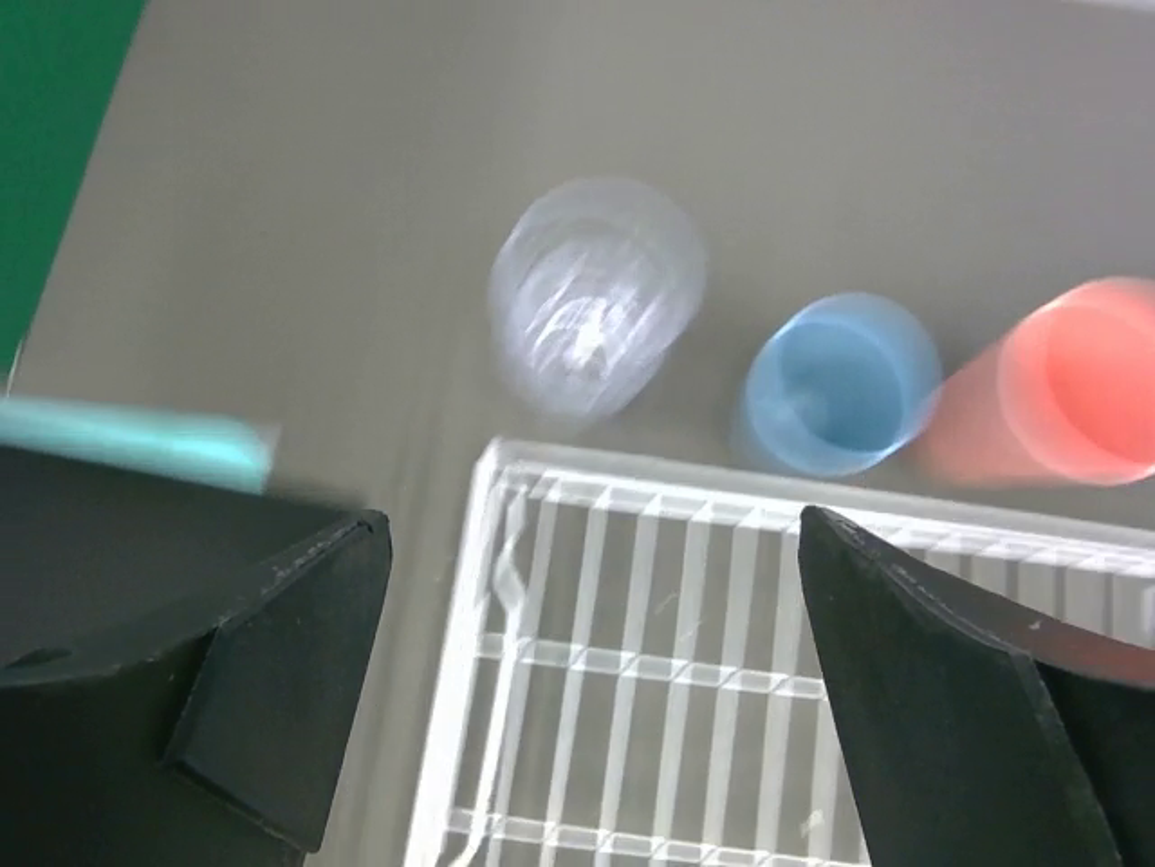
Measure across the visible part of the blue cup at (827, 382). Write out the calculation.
True span: about 8.6 cm
Edges: (751, 367), (933, 403)
Apparent span = sqrt((933 - 751)^2 + (403 - 367)^2) = 186 px
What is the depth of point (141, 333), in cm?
42.3
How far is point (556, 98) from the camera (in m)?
0.456
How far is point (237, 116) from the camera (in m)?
0.451
